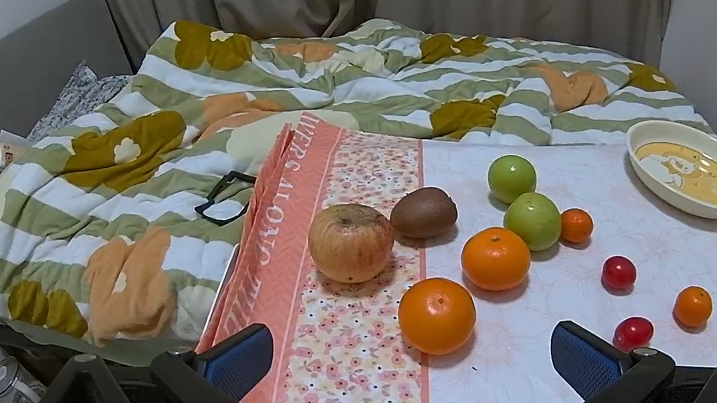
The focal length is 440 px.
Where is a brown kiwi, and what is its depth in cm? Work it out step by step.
Pixel: (426, 212)
Opposite edges: (412, 191), (434, 236)
Size in the image = sqrt((434 - 412)^2 + (236 - 191)^2) = 50 px
Physical size: about 4.7 cm
Distance = focal length * physical size / size in the image = 440 * 4.7 / 50 = 41.4 cm
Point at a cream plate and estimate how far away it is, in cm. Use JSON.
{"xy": [688, 168], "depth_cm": 51.0}
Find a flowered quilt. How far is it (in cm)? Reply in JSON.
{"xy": [90, 244], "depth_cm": 69.4}
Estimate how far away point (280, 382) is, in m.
0.311
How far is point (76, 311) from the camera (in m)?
0.636
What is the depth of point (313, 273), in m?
0.397
